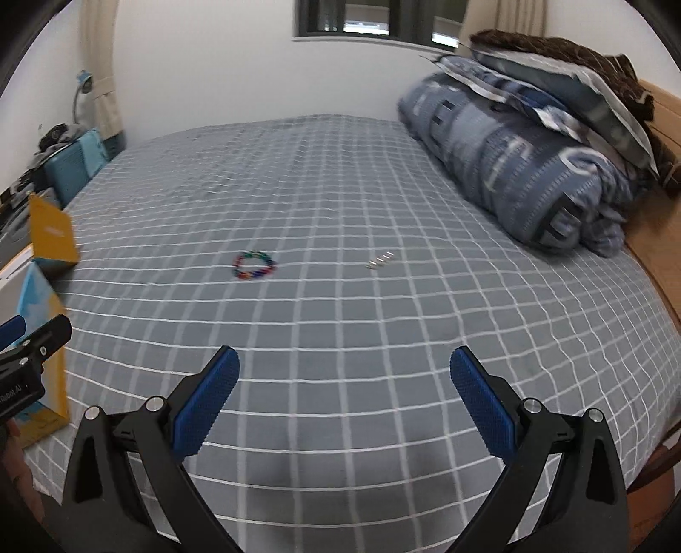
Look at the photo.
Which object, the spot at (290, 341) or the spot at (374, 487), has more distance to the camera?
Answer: The spot at (290, 341)
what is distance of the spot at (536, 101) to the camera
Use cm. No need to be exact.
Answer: Approximately 31 centimetres
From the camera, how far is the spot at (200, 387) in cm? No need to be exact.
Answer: Approximately 8 centimetres
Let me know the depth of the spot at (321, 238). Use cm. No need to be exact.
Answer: Approximately 44 centimetres
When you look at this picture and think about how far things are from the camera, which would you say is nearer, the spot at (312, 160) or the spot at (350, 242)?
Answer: The spot at (350, 242)
